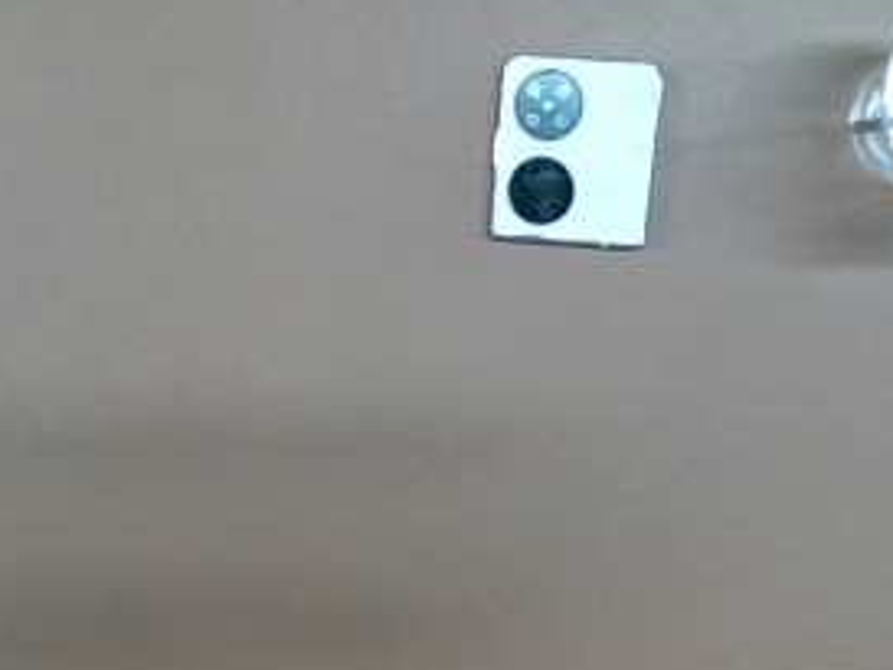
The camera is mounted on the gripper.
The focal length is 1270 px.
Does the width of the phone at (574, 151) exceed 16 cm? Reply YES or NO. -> NO
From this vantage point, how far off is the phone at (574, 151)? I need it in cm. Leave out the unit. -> 61.3
